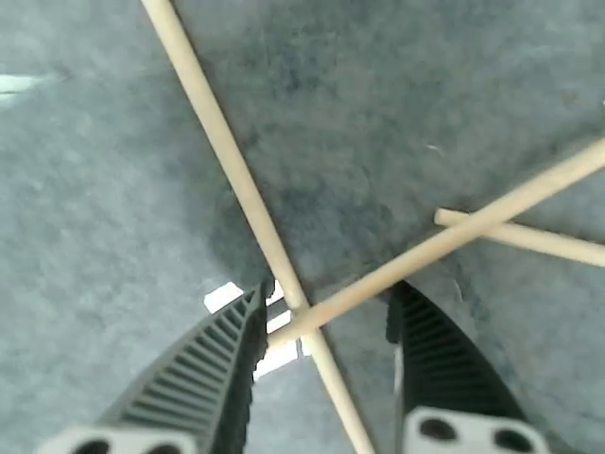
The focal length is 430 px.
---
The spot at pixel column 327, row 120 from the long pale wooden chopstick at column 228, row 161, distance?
Roughly 2.8 cm
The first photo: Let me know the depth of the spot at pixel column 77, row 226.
Roughly 12.0 cm
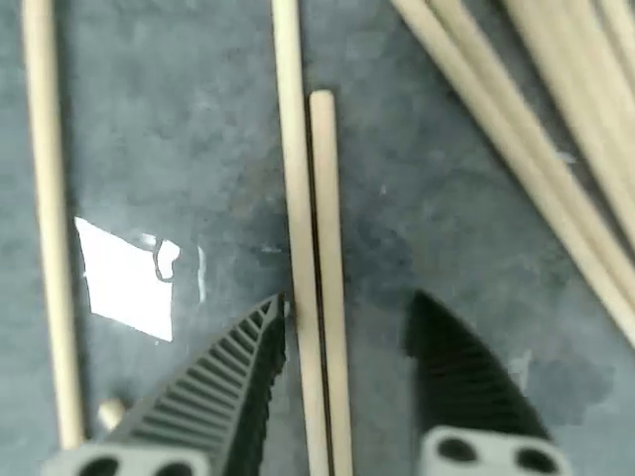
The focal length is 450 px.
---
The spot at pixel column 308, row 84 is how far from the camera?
Roughly 11.4 cm
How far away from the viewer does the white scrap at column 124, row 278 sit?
Roughly 12.2 cm
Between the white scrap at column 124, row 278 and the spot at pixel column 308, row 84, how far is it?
Roughly 7.1 cm
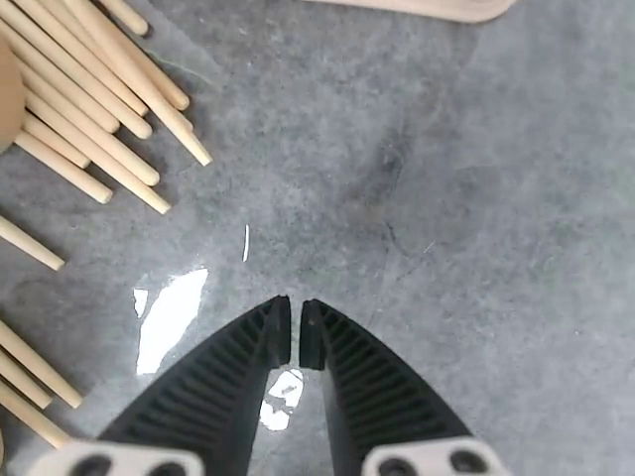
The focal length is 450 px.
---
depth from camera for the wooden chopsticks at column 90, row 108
Roughly 15.5 cm
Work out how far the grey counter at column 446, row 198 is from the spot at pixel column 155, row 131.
Roughly 10.9 cm
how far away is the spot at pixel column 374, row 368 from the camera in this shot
Roughly 10.2 cm
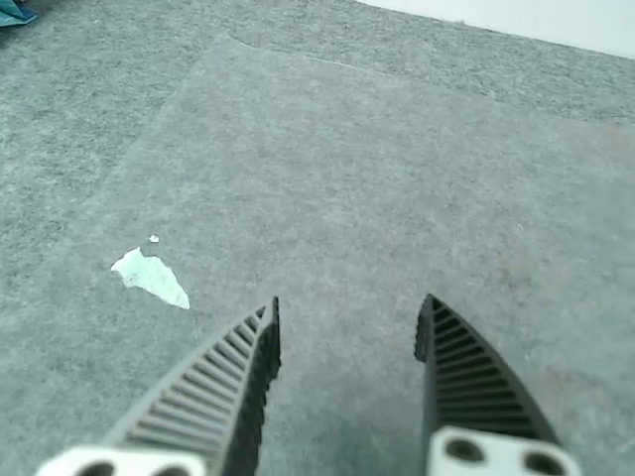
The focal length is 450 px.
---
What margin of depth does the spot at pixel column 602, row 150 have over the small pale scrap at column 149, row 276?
Roughly 8.9 cm
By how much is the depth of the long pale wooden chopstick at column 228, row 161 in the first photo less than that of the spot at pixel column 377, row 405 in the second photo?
2.8 cm
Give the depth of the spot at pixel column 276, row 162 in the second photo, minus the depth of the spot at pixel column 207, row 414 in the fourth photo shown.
3.2 cm
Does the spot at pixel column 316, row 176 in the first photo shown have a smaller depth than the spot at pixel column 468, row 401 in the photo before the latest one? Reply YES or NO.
YES
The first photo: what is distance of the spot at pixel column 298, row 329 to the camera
Roughly 12.7 cm
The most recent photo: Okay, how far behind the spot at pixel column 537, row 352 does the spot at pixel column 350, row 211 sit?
Roughly 4.2 cm
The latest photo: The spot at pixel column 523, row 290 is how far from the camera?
Roughly 23.5 cm
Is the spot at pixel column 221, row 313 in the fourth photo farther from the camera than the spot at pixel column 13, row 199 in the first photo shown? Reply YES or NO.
YES
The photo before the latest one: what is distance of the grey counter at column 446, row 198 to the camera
Roughly 16.6 cm
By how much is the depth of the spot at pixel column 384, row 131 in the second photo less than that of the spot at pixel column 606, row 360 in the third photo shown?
5.9 cm
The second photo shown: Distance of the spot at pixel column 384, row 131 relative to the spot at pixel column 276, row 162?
Roughly 2.9 cm
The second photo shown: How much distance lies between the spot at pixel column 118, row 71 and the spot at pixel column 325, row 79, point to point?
Roughly 5.1 cm
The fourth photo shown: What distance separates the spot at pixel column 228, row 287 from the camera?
Roughly 22.1 cm
